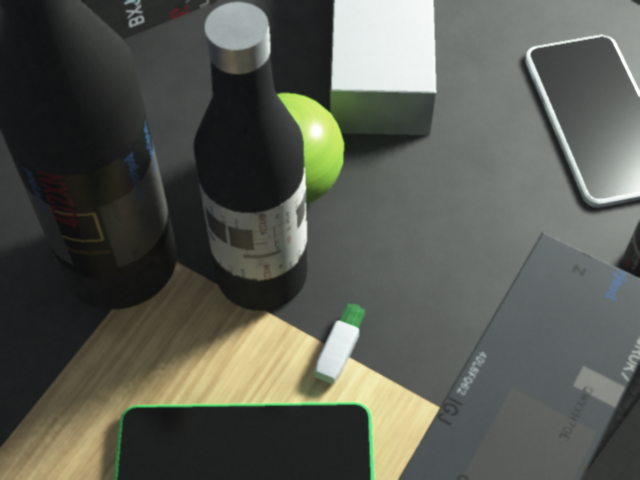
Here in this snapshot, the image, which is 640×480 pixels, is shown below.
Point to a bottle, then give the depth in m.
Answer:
(250,167), 0.562 m

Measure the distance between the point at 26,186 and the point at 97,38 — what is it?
0.369 ft

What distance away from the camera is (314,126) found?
0.69 meters

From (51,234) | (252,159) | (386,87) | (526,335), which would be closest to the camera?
(526,335)

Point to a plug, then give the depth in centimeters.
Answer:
(339, 345), 66.2 centimeters

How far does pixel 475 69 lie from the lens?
2.608ft

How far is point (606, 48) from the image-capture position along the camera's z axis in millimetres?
794

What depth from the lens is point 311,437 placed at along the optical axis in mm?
635

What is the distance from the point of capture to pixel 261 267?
0.64m

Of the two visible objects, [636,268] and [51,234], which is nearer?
[51,234]

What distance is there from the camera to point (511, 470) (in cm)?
41.0

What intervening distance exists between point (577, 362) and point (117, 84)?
262 millimetres

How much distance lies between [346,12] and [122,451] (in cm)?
33.9

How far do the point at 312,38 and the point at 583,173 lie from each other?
22.7cm

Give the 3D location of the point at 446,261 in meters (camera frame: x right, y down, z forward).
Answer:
(0.083, 0.014, 0.710)

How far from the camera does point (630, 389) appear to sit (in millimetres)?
662

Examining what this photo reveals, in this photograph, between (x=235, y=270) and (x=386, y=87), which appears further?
(x=386, y=87)

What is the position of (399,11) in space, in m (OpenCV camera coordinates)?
(0.056, -0.161, 0.760)

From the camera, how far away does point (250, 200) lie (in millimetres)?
579
